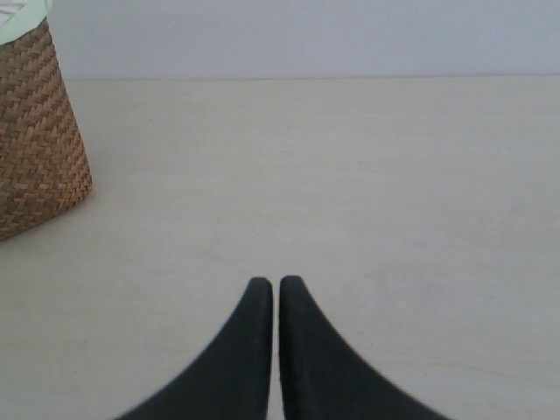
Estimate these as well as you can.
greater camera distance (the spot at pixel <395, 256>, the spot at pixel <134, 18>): The spot at pixel <134, 18>.
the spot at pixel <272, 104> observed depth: 60.9 cm.
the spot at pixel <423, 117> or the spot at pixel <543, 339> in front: The spot at pixel <543, 339>.
